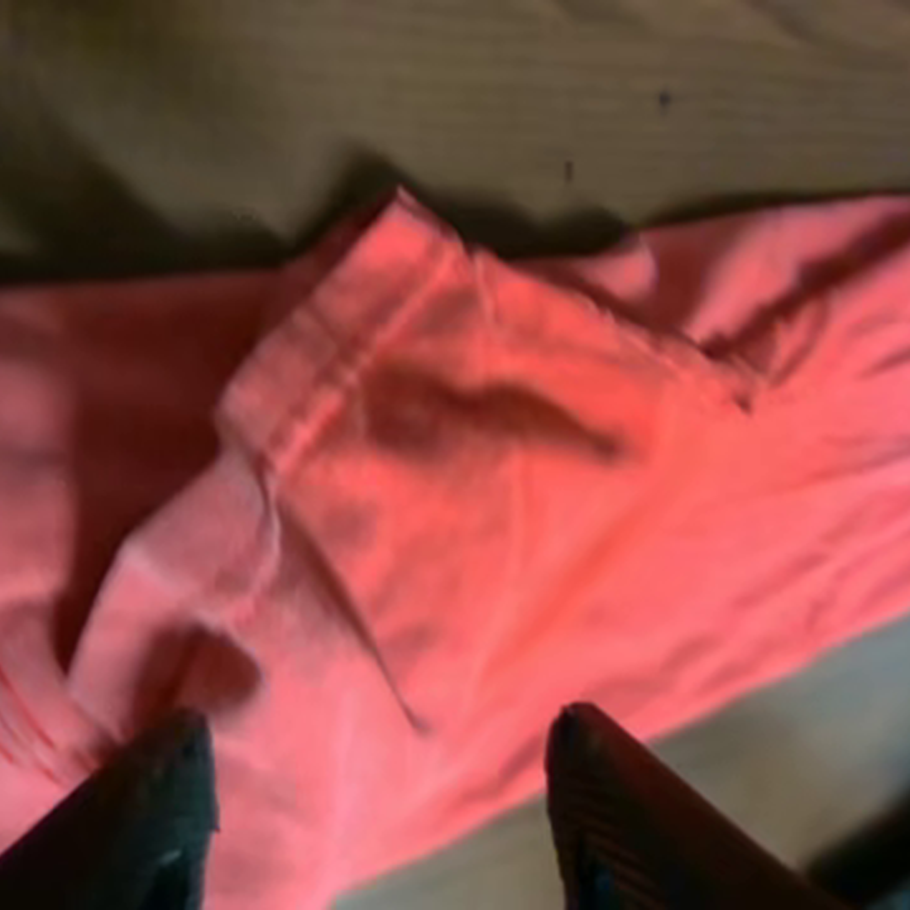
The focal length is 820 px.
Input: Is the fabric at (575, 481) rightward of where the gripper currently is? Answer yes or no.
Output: Yes
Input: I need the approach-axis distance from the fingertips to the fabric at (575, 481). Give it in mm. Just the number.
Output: 98
